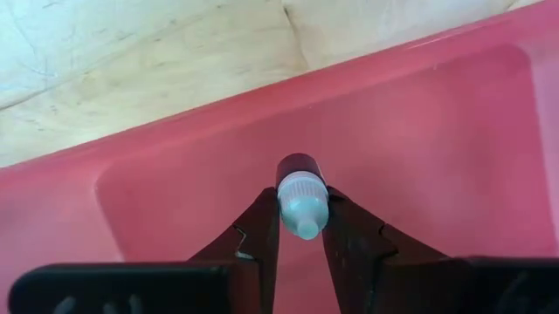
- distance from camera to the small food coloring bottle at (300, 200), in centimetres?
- 8.7 cm
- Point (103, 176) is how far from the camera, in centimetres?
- 14.1 cm
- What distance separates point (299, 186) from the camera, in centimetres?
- 9.2 cm
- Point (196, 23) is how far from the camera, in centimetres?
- 13.3 cm
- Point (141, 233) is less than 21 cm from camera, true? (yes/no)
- yes
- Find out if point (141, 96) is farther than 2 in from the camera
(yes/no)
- yes
